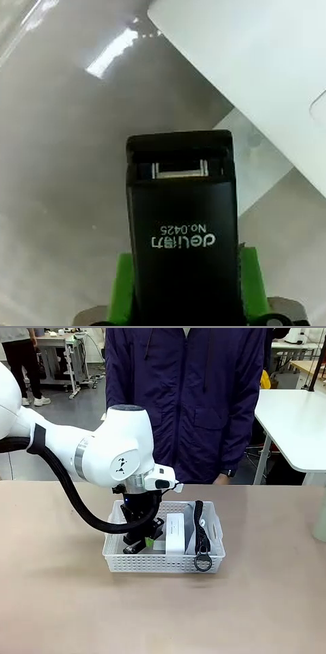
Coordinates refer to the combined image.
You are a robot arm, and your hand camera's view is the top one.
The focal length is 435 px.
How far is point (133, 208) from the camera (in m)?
0.108
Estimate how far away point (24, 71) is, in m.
0.151
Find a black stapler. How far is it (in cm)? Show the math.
Pixel: (179, 253)
Edges: (135, 284), (240, 276)
Size in the image = √((240 − 135)² + (284 − 276)²) = 105 px
Physical size ≈ 2.8 cm
Distance from the camera = focal length × physical size ÷ size in the image = 435 × 2.8 ÷ 105 = 11.6 cm
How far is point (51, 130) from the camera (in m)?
0.159
